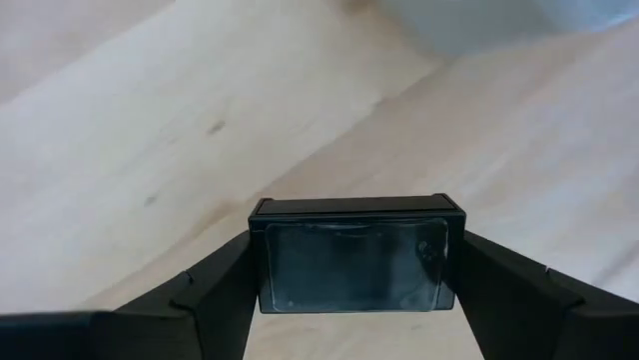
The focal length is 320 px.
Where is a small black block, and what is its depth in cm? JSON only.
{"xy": [355, 254], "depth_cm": 9.3}
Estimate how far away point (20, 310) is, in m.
0.149
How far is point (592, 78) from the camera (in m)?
0.206
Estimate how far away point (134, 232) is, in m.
0.156
